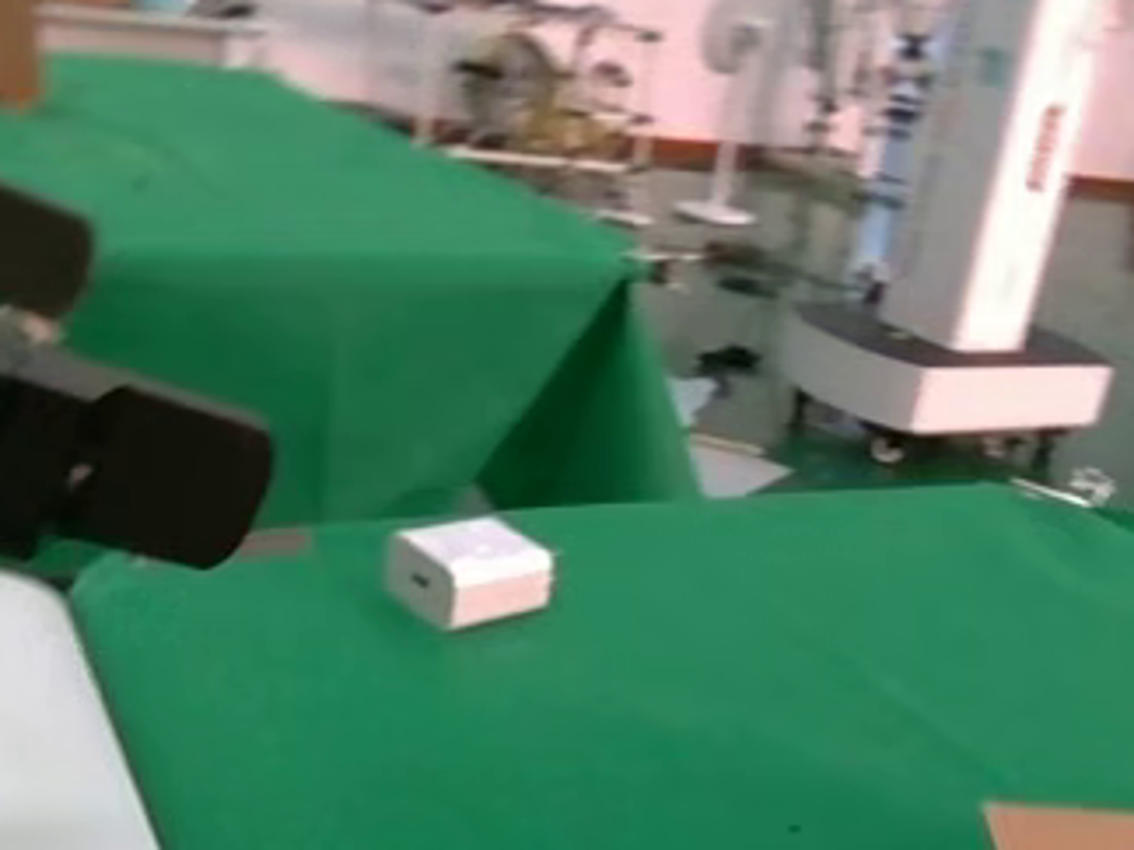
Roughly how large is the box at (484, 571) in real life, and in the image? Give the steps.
Real span ~ 6.7 cm
Edges: (391, 586), (551, 562)
Apparent span = sqrt((551 - 391)**2 + (586 - 562)**2) = 162 px
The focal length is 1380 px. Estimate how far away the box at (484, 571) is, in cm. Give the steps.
Distance from the camera = focal length * real span / apparent span = 1380 * 6.7 / 162 = 57.1 cm
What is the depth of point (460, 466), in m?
1.22
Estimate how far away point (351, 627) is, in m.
0.55
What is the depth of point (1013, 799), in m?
0.51
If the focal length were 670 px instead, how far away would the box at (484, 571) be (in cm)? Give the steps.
Distance from the camera = focal length * real span / apparent span = 670 * 6.7 / 162 = 27.7 cm
